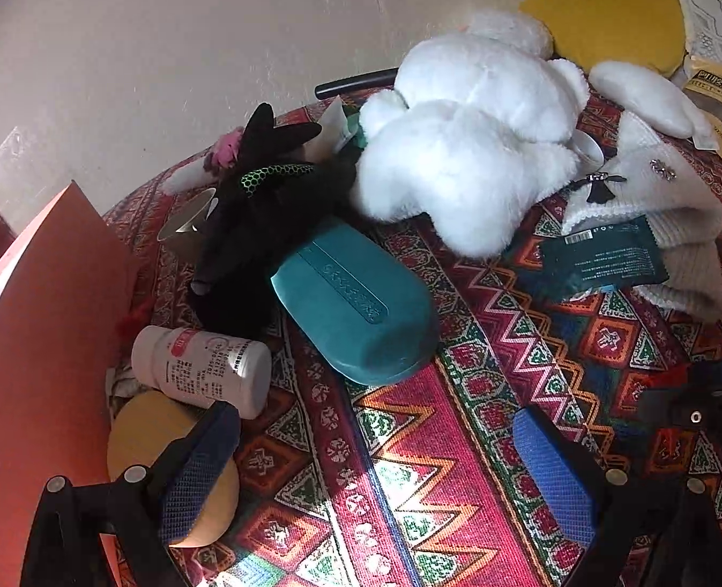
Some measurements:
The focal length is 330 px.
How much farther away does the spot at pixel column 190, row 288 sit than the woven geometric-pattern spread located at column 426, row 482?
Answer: 4.5 centimeters.
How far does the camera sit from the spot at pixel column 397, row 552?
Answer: 11.2 centimeters.
